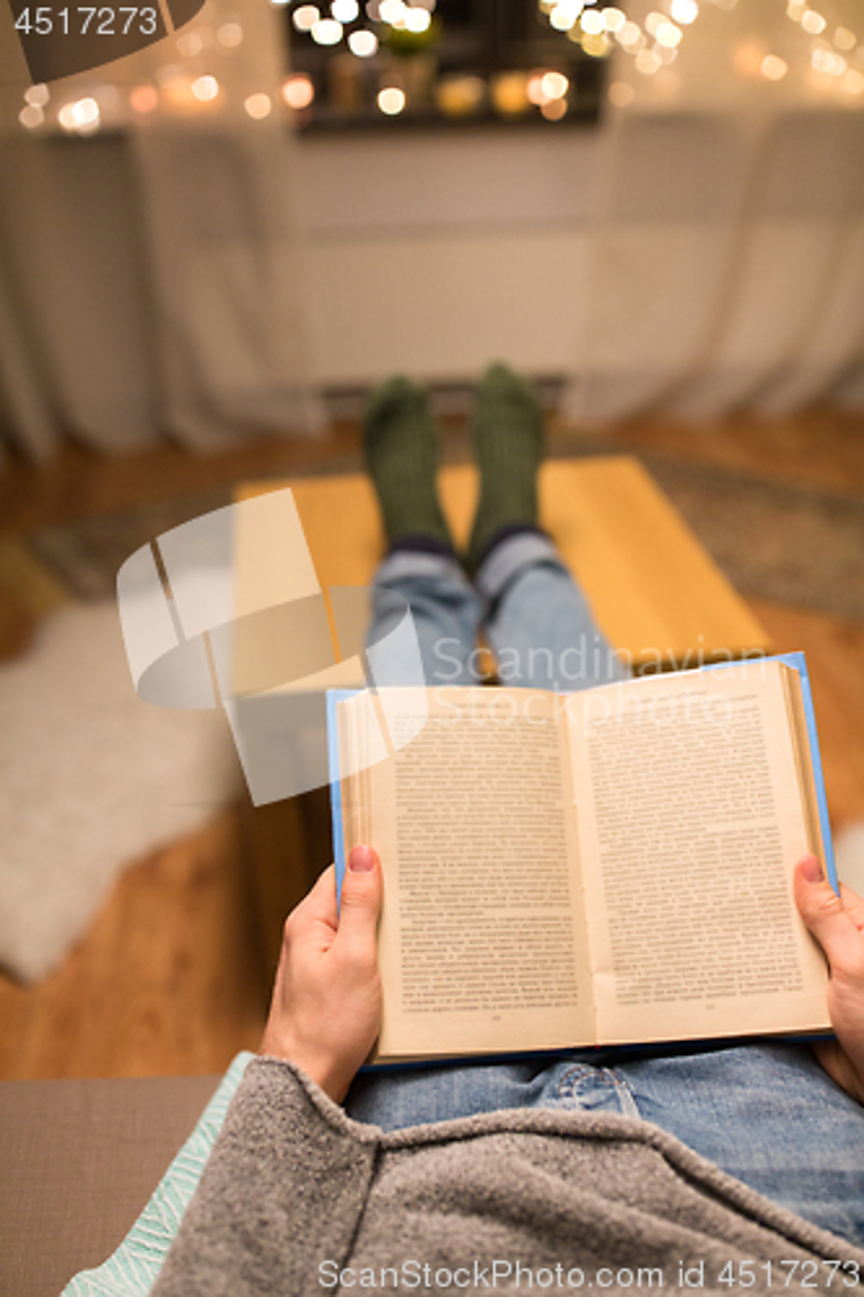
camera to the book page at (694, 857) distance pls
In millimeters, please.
Around 605 millimetres
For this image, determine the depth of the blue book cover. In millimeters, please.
Around 636 millimetres
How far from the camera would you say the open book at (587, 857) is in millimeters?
Around 619 millimetres
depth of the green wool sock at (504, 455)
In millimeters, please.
Around 1136 millimetres
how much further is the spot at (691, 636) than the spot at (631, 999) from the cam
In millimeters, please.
Around 347 millimetres
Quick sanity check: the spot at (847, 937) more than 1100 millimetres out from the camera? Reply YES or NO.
NO
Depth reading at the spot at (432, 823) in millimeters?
Around 608 millimetres
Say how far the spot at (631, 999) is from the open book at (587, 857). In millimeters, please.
Around 81 millimetres
